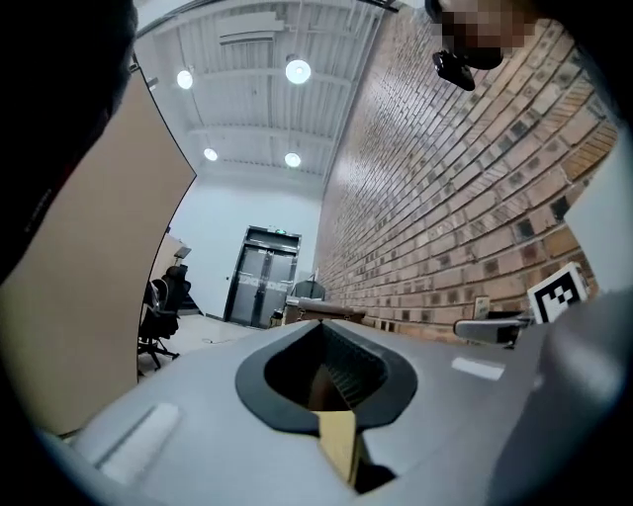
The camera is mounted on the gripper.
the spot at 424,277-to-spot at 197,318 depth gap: 2.36 metres
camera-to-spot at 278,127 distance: 3.68 metres
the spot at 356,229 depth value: 1.35 metres
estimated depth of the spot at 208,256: 3.91 metres
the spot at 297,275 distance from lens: 4.23 metres
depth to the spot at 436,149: 0.46 metres
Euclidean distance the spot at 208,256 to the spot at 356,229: 4.46 metres
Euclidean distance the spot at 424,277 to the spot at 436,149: 0.55 metres
